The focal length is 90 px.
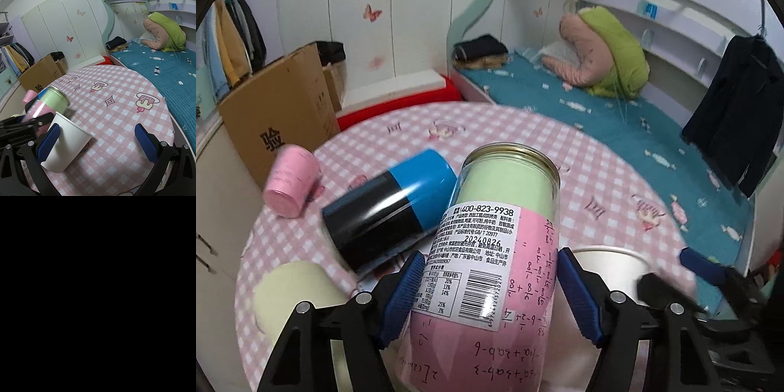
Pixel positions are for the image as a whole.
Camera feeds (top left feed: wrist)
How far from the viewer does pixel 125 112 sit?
6.83 inches

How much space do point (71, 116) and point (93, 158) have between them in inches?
4.65

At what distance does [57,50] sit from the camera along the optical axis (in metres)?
1.333

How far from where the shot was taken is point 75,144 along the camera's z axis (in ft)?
0.382

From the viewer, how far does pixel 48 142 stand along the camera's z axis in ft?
0.257

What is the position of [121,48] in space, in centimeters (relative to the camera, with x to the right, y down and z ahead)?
(35.0, -74.9, 123.0)

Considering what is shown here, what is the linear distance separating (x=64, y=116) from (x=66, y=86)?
0.159 metres

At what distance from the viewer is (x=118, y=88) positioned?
0.231 meters

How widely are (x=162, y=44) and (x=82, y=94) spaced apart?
47.80 inches

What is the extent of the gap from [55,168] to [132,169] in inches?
4.40

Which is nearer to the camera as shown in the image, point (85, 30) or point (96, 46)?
point (85, 30)

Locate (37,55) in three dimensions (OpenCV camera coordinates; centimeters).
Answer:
(-104.5, -73.7, 123.9)

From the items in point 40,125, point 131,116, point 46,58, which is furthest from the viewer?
point 46,58

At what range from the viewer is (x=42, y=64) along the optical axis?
2.650 ft

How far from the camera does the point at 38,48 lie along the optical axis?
47.59 inches

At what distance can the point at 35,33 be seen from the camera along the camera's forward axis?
3.335 feet

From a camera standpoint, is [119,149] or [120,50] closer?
[119,149]
